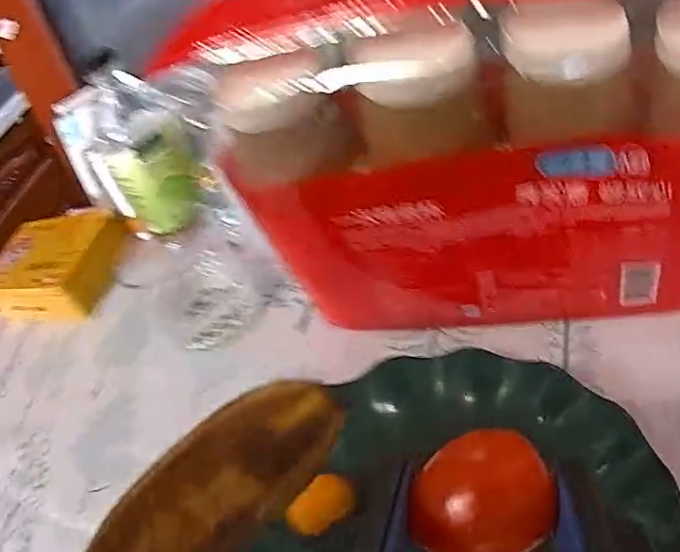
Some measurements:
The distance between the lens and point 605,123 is 0.219 m.
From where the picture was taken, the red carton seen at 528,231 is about 0.274 m away.
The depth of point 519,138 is 0.238 m.
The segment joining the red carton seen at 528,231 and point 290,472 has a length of 0.184 m.
